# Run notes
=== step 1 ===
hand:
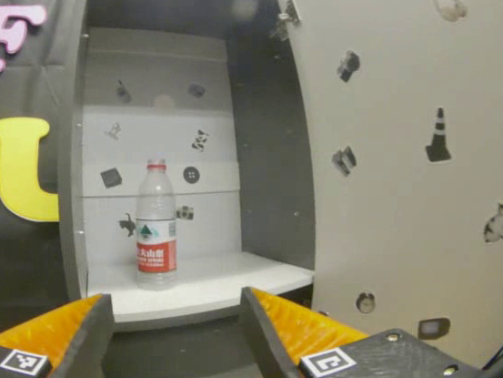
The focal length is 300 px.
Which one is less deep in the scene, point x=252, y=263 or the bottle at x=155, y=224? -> the bottle at x=155, y=224
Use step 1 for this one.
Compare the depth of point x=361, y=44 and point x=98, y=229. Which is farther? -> point x=98, y=229
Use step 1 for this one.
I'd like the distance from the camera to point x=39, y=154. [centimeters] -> approximately 63.8 centimeters
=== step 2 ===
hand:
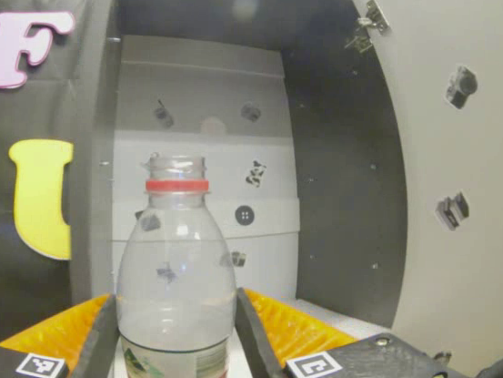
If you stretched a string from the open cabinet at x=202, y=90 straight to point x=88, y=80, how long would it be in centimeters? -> approximately 43.3 centimeters
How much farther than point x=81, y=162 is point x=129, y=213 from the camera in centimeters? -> approximately 30.8 centimeters
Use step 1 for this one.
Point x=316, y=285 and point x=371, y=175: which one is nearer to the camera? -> point x=371, y=175
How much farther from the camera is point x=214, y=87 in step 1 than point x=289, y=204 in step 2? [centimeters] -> 12.4 centimeters
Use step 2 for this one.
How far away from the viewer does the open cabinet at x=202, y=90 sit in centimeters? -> approximately 60.3 centimeters
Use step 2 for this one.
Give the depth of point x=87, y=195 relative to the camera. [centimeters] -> approximately 19.6 centimeters
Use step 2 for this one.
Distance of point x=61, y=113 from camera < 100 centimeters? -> yes
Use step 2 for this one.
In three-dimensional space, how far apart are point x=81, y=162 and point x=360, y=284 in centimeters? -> approximately 46.9 centimeters
